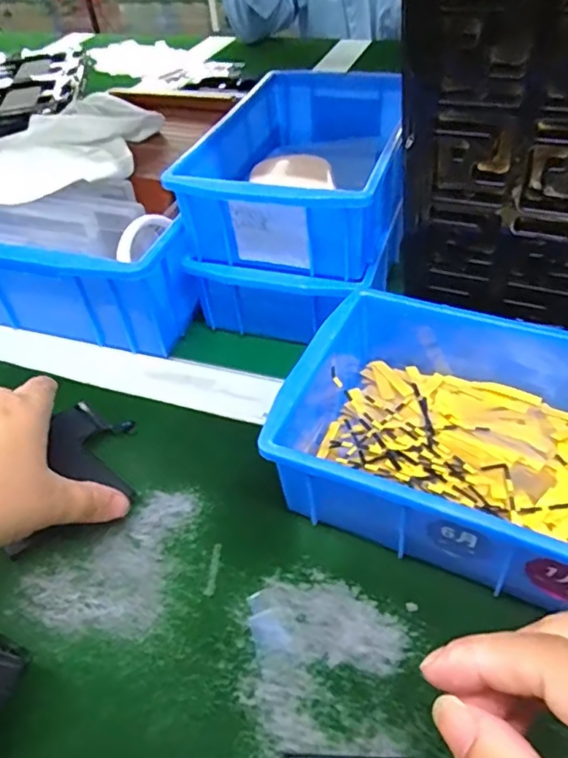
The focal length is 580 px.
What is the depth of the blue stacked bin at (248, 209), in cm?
42.3
